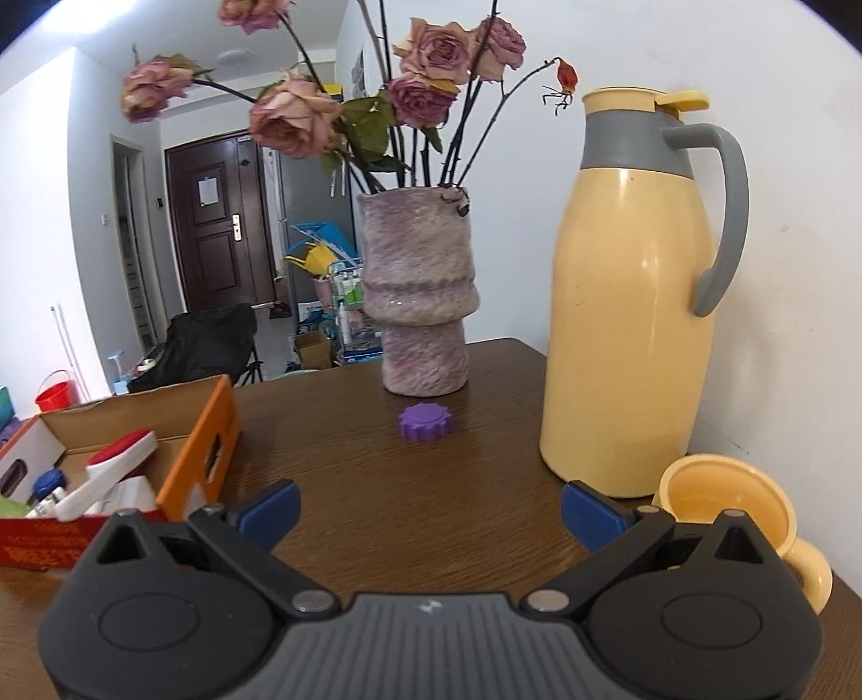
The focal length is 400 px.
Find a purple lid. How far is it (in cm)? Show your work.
Location: (423, 421)
Edges: (399, 423), (451, 420)
Size in pixels = √((451 - 399)² + (423 - 420)²) = 52 px
Actual size ≈ 5.3 cm
Depth = focal length × actual size / size in pixels = 400 × 5.3 / 52 = 40.8 cm
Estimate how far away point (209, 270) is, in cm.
403.2
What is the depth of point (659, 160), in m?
0.204
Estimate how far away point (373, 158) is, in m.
0.352
